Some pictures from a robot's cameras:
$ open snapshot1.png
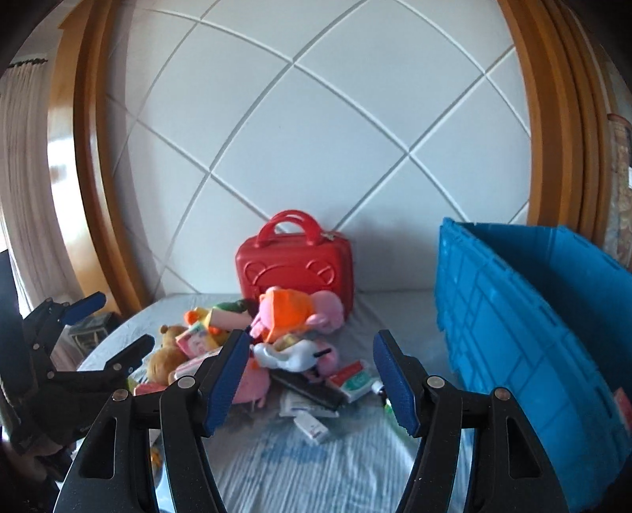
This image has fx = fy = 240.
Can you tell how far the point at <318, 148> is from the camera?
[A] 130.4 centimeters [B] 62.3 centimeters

[B]

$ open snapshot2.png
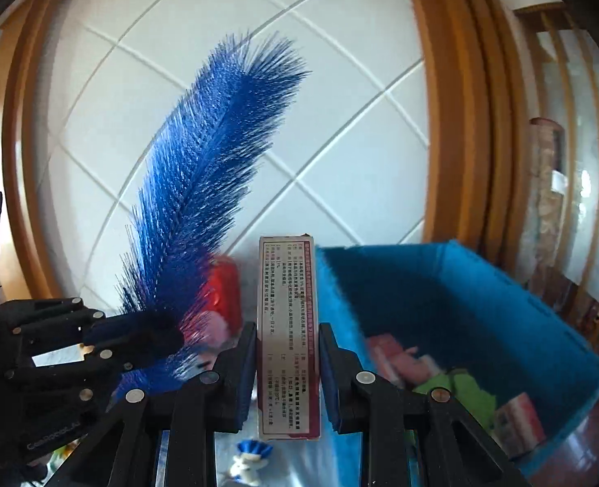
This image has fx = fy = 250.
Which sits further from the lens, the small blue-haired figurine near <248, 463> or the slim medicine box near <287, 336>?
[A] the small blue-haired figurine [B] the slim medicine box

[A]

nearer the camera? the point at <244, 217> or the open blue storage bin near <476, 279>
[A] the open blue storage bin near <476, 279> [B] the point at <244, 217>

[A]

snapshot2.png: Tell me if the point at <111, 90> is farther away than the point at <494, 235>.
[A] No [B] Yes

[A]

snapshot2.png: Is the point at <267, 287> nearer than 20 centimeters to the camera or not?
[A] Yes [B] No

[A]

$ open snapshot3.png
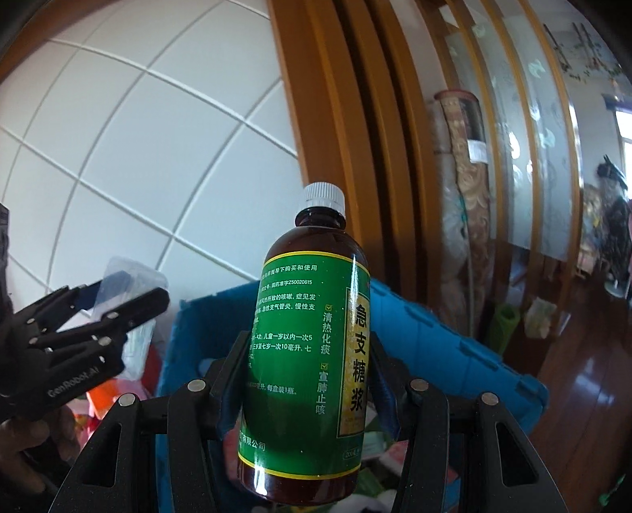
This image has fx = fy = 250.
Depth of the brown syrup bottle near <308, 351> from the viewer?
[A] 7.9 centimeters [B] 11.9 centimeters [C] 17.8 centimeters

[A]

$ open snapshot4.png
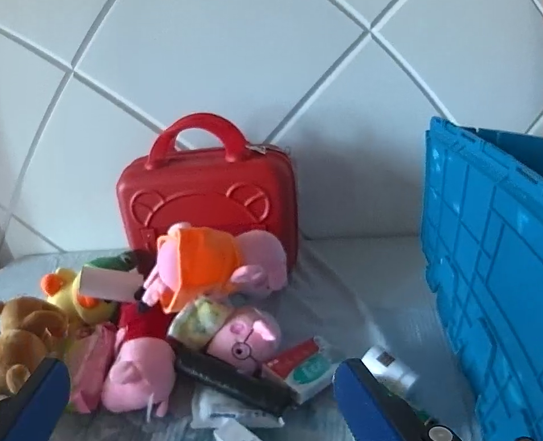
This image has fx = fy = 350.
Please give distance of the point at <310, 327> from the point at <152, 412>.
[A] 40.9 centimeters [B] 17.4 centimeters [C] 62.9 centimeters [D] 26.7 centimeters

[D]

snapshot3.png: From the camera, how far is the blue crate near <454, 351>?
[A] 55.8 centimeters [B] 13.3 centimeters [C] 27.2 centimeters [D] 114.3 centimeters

[C]

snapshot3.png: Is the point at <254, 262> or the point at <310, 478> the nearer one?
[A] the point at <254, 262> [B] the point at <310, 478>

[B]

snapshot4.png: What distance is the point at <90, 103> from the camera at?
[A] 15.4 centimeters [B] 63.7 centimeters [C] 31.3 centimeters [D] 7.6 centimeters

[B]

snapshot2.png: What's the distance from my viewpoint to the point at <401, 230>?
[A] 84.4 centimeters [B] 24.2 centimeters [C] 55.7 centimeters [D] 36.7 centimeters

[A]

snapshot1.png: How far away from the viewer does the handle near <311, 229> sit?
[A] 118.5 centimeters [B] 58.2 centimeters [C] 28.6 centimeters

[B]

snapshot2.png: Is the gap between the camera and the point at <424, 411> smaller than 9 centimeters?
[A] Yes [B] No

[A]

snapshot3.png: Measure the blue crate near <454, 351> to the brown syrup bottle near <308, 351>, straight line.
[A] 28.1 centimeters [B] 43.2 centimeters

[A]

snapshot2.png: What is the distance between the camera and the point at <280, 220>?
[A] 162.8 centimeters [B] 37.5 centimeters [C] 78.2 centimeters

[C]

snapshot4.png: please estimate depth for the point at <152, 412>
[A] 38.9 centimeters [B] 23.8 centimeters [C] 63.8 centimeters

[A]

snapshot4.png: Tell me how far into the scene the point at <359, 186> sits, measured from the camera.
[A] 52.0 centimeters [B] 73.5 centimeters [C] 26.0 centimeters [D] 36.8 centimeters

[B]

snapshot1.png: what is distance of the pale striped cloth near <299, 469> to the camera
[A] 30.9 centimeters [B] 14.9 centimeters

[A]

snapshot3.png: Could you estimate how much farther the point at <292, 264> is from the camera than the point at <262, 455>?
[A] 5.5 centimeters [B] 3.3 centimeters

[B]

